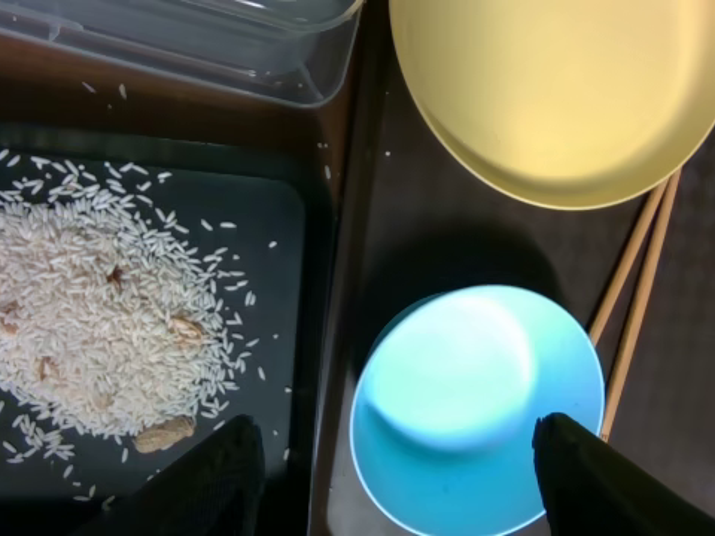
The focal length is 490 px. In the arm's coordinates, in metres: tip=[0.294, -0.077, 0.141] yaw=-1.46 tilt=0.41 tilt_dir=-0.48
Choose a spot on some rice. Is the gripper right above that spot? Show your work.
Rice: at (79, 328)
Spot straight below the gripper: (322, 302)
Offset right in the picture: about -0.104 m
Offset up in the picture: about -0.007 m
Picture right, in the arm's axes = (cos(yaw), sin(yaw)) = (cos(-1.46), sin(-1.46)) = (0.111, -0.994)
Picture up, in the arm's axes = (-sin(yaw), cos(yaw)) = (0.994, 0.111)
Move = offset right * picture right + offset up * picture up = -0.104 * (0.111, -0.994) + (-0.007) * (0.994, 0.111) = (-0.019, 0.103) m
Target = tip + move = (0.294, -0.077) + (-0.019, 0.103) = (0.275, 0.026) m
Distance to move = sqrt((-0.019)^2 + 0.103^2) = 0.105 m
Lined up (within 0.02 m)? 0.105 >= 0.02, so no
